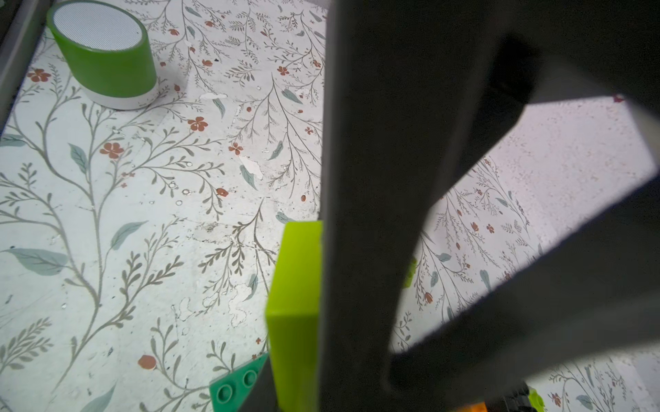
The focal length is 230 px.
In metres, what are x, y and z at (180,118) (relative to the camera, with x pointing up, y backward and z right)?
(0.083, -0.247, -0.158)

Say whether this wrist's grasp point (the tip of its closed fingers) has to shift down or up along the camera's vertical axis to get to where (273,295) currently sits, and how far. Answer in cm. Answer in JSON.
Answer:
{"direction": "up", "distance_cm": 2.9}

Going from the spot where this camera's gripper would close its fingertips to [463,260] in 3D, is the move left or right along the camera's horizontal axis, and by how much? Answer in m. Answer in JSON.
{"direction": "right", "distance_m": 0.194}

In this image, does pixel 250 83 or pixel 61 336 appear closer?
pixel 61 336

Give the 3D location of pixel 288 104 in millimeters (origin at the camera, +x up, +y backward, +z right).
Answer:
(127, -325, -54)

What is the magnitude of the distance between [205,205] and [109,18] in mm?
167

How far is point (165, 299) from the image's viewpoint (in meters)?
0.18

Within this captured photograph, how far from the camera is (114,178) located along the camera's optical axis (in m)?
0.20

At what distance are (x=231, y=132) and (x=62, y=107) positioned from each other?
140 millimetres

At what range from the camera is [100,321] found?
0.16m

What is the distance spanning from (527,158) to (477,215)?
235mm

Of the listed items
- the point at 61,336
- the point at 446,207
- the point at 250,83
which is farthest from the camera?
the point at 446,207

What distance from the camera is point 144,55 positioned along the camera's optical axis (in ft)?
0.67

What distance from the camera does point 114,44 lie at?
187 millimetres

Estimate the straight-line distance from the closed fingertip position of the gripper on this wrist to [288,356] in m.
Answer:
0.04

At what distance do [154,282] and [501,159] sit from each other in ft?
2.15

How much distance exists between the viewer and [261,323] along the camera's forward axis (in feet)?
0.64

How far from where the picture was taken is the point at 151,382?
15.3 cm

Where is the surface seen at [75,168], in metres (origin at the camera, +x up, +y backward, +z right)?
(0.025, -0.188, -0.207)

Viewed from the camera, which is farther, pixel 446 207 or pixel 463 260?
pixel 446 207

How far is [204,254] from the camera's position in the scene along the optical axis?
7.85 inches

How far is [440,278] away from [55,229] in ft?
1.23

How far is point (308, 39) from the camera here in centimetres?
42.5

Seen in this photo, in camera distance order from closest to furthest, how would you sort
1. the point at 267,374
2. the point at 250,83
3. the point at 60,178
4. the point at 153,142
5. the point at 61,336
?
the point at 267,374 < the point at 61,336 < the point at 60,178 < the point at 153,142 < the point at 250,83

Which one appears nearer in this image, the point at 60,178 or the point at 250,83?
the point at 60,178

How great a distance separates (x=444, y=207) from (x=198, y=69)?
39.0 cm

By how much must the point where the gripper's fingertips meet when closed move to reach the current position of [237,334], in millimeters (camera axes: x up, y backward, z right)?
(-49, -89, -73)
